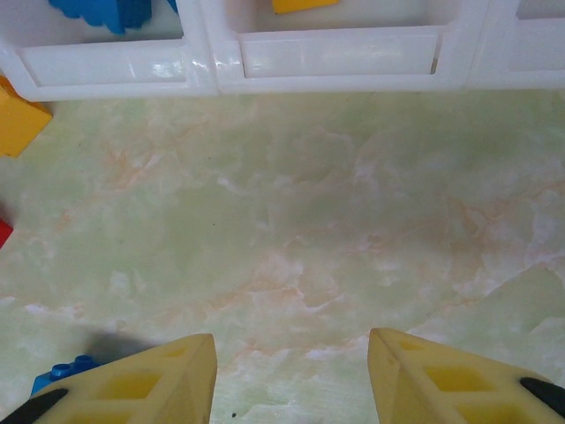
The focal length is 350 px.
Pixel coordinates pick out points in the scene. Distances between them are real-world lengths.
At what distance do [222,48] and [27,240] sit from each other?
0.176m

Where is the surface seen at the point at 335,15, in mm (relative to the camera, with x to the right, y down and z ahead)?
(30, -117, 203)

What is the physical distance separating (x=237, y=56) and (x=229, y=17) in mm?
17

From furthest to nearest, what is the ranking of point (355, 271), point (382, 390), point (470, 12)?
point (355, 271) > point (470, 12) > point (382, 390)

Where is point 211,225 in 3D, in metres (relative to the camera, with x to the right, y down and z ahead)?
(-0.043, 0.008, 0.202)

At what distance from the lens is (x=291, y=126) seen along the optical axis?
0.661ft

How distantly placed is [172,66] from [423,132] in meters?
0.138

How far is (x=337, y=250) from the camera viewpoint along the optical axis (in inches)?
7.44

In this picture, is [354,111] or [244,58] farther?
[354,111]

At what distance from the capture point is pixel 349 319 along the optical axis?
184mm

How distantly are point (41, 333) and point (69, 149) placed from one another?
0.117 metres

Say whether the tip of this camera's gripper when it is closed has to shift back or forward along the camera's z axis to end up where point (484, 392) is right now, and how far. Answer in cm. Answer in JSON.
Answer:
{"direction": "back", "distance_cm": 3.4}

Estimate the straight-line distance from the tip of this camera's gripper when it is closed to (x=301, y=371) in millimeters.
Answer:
104

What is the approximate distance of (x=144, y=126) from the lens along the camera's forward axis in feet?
0.709

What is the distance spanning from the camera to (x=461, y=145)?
186 mm

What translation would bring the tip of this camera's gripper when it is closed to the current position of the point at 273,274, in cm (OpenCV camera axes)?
(-0.8, -0.2, 10.0)

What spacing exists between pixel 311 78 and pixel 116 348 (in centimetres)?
18.7

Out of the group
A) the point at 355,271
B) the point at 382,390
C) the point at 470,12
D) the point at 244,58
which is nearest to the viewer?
the point at 382,390

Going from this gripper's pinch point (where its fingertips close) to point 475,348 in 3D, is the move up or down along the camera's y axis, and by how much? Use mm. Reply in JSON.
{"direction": "down", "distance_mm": 33}

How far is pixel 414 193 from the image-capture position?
7.34 inches

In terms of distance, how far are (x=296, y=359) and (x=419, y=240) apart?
0.092m

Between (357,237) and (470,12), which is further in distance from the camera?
(357,237)

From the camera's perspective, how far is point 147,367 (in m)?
0.071

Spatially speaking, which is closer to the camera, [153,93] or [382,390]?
[382,390]

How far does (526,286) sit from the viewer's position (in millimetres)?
172

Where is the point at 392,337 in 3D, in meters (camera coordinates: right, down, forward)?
(0.026, 0.030, 0.083)

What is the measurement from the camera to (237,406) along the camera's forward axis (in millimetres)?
187
